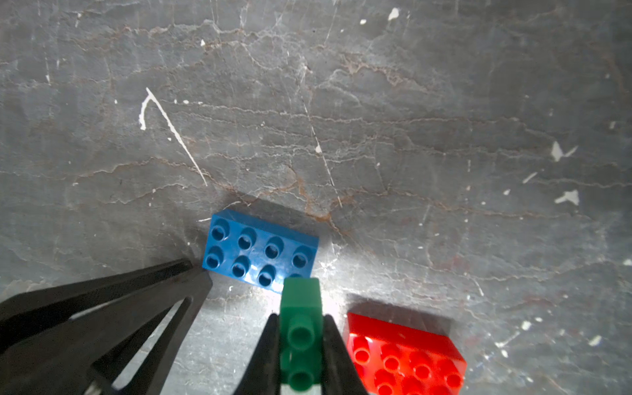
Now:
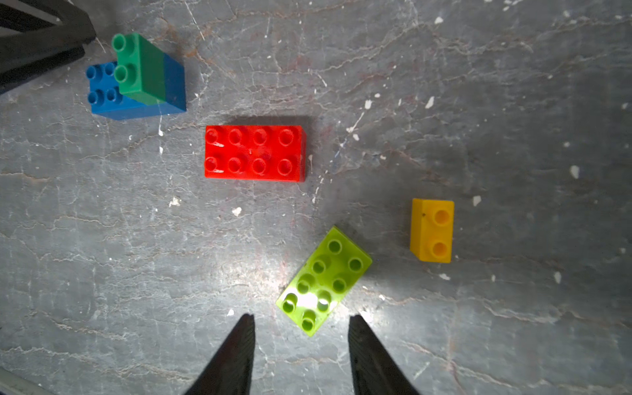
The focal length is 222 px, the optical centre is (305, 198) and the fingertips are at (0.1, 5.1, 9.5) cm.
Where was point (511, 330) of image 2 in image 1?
out of view
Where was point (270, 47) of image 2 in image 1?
[424, 238]
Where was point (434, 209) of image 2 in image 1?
out of view
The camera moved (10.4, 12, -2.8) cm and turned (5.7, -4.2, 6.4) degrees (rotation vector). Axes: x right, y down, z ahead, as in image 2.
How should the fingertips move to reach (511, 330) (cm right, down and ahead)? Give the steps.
Same point in image 1: out of view, so can't triangulate
Depth by eye ≈ 12.9 cm
Right of the camera ≈ 12.0 cm
Down from the camera ≈ 7.2 cm
From the fingertips = (right, down, depth) − fingertips = (12.0, 7.2, 12.9) − (0.1, 5.1, 9.5) = (11.9, 2.1, 3.4) cm
Would the fingertips close on that exact spot? no
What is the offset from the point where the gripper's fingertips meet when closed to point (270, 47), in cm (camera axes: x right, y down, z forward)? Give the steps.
Same point in image 1: (424, 238)
Lens distortion: small
Without the rotation = (424, 238) rotated by (-5.7, 4.2, -6.4) degrees = (454, 248)
Parallax in y = 248 − 47 = 201 px
Pixels from centre = 248 − 198 = 50 px
Depth = (focal length × move down − pixels from centre × move ahead) ÷ parallax = (222 × 12 − 50 × (-2.8)) ÷ 201 = (2664 − (-140)) ÷ 201 = 2804 ÷ 201 = 14.0 cm
Right of the camera ≈ -2.2 cm
Down from the camera ≈ -8.9 cm
From the fingertips = (right, down, depth) − fingertips = (-2.2, -8.9, 14.0) − (0.1, 5.1, 9.5) = (-2.3, -14.0, 4.5) cm
Would the fingertips close on that exact spot? no
